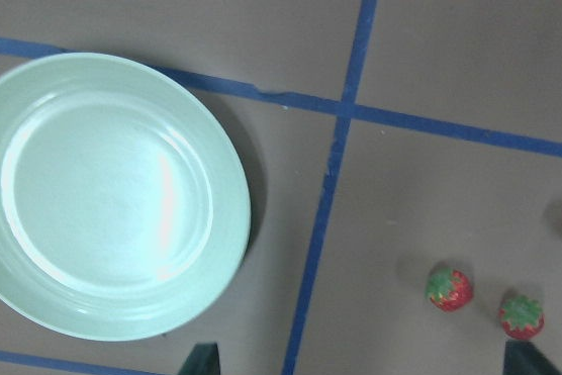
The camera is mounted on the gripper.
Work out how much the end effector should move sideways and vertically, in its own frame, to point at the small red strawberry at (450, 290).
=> 7.3 centimeters right; 3.4 centimeters down
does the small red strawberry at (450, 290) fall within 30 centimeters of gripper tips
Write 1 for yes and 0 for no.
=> 1
